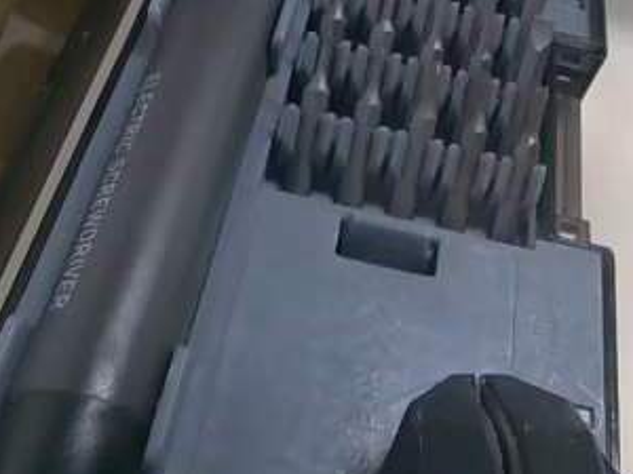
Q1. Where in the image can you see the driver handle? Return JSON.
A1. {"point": [140, 283]}

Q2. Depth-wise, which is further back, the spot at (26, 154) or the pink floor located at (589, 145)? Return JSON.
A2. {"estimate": null}

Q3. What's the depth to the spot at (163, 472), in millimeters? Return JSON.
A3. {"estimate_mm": 94}

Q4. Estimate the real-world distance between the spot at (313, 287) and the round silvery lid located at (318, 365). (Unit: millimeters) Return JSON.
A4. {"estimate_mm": null}

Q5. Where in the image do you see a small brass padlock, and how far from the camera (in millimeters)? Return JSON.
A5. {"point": null, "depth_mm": null}

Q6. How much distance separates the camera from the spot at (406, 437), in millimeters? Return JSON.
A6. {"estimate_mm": 82}

